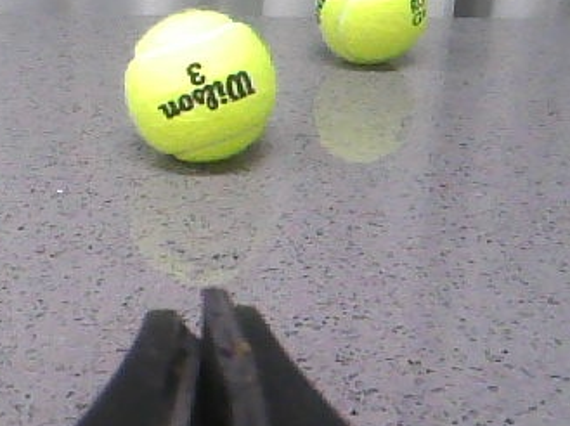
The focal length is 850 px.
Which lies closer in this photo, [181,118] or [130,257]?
[130,257]

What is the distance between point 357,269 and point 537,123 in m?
0.18

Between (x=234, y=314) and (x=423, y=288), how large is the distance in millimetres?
190

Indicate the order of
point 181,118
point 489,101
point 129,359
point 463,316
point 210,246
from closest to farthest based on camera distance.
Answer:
point 129,359
point 463,316
point 210,246
point 181,118
point 489,101

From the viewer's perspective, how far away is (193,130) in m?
0.35

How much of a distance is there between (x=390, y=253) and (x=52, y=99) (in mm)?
221

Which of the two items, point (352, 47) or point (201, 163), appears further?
point (352, 47)

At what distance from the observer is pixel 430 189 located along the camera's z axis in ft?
1.20

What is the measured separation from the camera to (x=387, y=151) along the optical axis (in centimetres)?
40.1

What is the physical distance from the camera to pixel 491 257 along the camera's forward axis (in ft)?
1.04

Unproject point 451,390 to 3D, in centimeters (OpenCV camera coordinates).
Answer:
(4.6, 4.9, 24.6)

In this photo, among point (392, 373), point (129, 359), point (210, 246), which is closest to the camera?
point (129, 359)

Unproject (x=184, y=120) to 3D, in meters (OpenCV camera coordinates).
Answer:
(-0.041, -0.038, 0.346)

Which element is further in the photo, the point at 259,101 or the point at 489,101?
the point at 489,101

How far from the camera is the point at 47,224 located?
31.8 centimetres

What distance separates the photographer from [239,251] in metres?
0.31

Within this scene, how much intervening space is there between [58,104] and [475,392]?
0.908 ft

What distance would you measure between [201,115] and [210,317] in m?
0.24

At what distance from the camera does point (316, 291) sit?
0.29 m

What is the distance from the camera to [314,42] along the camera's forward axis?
0.56 m

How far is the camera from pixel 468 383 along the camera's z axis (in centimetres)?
25.0

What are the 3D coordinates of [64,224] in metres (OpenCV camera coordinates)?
(-0.084, 0.004, 0.319)

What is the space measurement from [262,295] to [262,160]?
113 mm
